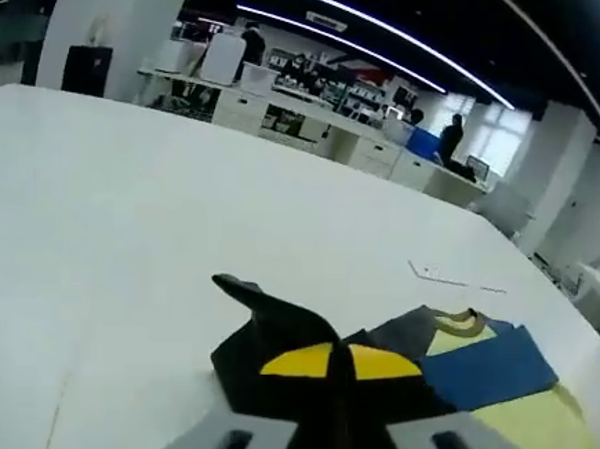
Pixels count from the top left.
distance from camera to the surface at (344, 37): 483.3 centimetres.
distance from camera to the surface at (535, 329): 44.1 centimetres.
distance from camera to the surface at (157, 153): 61.4 centimetres.
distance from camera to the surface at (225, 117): 204.8 centimetres.
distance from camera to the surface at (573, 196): 323.1 centimetres.
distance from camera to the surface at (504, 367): 31.4 centimetres.
